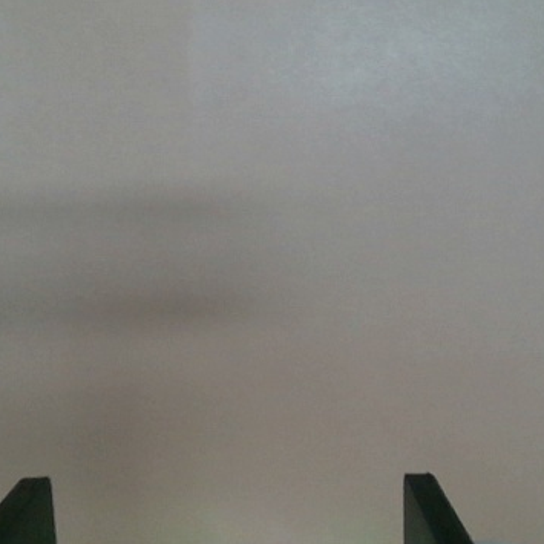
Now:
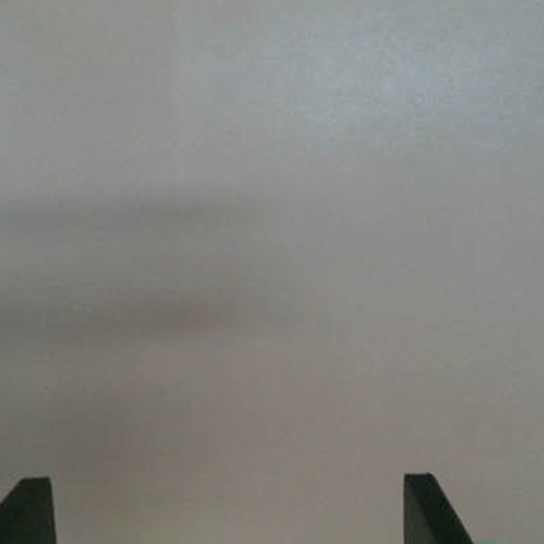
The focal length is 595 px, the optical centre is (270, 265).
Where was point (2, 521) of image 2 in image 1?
on the gripper
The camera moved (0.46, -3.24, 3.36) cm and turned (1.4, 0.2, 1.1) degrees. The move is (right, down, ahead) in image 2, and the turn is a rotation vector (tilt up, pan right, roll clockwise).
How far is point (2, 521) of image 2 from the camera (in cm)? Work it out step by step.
Match in image 1: it moves with the camera, so can't triangulate
Depth ≈ 12.3 cm
